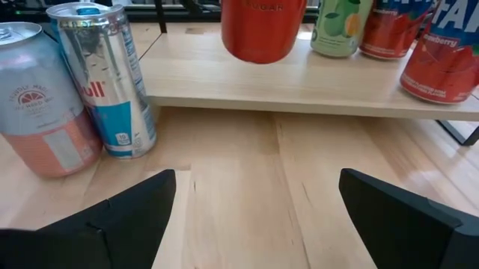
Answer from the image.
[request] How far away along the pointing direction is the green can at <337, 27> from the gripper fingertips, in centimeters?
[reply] 24.4 cm
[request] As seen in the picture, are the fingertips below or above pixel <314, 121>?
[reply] below
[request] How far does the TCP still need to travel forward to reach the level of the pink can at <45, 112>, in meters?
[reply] 0.081 m
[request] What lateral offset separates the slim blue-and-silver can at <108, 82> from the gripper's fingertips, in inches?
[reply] 4.4 in to the left
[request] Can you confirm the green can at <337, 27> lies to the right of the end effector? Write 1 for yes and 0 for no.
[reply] 1
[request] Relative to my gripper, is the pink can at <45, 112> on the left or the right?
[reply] left
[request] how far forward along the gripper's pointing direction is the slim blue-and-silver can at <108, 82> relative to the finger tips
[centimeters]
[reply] 9.8 cm
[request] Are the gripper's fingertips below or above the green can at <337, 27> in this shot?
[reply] below
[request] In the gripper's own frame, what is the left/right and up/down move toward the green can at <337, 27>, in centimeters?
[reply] 11.8 cm to the right, 7.8 cm up
